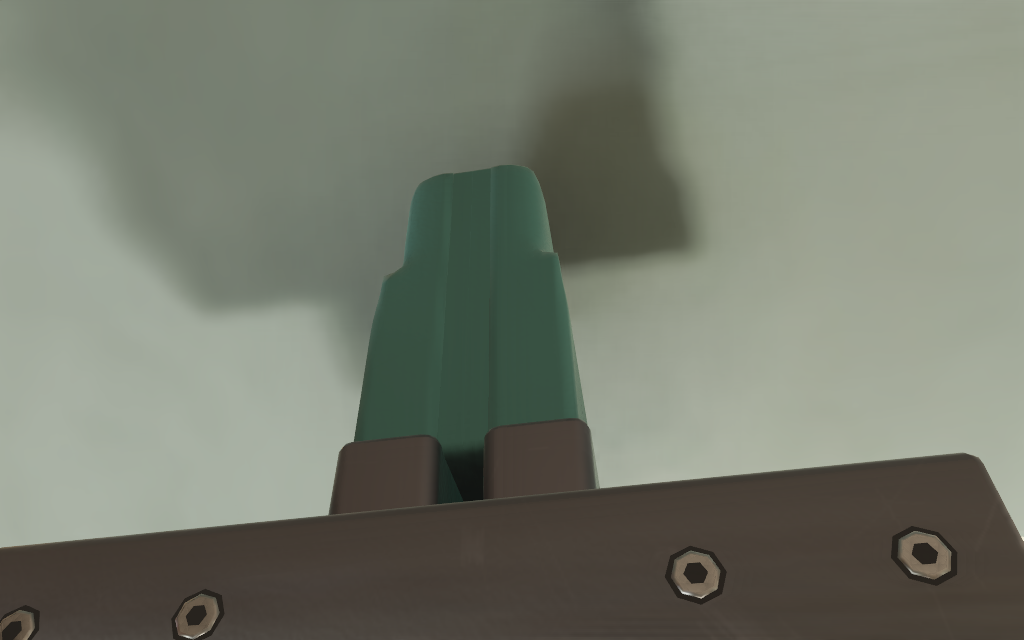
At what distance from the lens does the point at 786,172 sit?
13.2 cm

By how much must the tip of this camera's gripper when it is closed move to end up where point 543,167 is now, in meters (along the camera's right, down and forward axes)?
(0.009, -0.016, 0.004)

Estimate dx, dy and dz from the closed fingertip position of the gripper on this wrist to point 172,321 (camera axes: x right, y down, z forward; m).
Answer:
(-0.065, 0.012, 0.019)

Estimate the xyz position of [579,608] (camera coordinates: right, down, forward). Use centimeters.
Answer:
(0.5, 2.3, 6.0)

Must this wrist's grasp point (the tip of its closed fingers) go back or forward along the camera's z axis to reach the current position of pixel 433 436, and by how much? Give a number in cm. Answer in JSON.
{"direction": "back", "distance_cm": 4.9}

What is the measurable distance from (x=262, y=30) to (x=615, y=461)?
105mm

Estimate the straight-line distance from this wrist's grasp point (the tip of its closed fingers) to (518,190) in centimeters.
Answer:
2.2

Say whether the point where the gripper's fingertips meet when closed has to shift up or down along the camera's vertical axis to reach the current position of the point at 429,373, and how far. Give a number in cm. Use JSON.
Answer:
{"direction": "down", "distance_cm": 1.8}

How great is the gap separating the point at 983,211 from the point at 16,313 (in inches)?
7.33

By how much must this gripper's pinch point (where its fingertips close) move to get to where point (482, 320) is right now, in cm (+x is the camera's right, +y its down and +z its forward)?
(-0.1, 1.1, -3.7)

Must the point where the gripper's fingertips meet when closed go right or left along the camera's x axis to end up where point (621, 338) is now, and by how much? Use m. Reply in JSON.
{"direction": "right", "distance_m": 0.024}

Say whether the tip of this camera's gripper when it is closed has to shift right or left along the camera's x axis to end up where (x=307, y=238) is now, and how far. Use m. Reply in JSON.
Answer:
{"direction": "left", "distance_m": 0.036}

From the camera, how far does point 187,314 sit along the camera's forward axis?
14.9cm

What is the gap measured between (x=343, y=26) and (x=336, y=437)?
3.14 inches

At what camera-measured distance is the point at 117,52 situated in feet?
0.443

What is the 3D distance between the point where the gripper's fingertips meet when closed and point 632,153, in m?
0.031

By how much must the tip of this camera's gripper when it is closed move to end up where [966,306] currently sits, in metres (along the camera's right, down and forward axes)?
(0.086, 0.009, 0.006)

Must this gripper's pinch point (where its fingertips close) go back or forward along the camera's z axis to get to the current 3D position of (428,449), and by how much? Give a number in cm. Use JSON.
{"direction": "back", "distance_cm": 5.1}

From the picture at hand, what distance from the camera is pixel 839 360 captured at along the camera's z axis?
14.1 centimetres

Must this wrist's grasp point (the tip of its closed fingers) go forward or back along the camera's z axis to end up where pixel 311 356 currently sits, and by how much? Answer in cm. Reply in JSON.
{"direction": "forward", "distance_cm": 1.9}
